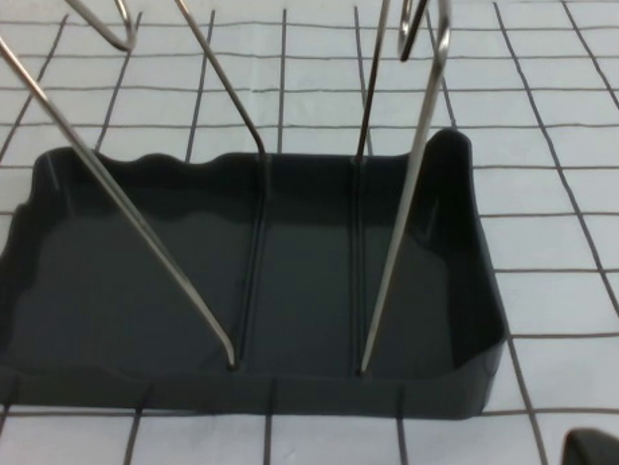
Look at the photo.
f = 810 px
<question>Which has the larger distance to the camera, the point at [485, 409] or the point at [591, 264]?</question>
<answer>point at [591, 264]</answer>
<question>depth of the point at [143, 251]
Answer in centimetres. Leave out the unit.</question>
<answer>37</answer>
<question>Depth ordering question: the point at [143, 407] in front of the point at [212, 28] relative to the camera?</question>
<answer>Yes</answer>
<question>I want to know how far the point at [39, 372] is from the point at [143, 251]. Answer in centimetres. Leave out the unit.</question>
<answer>9</answer>
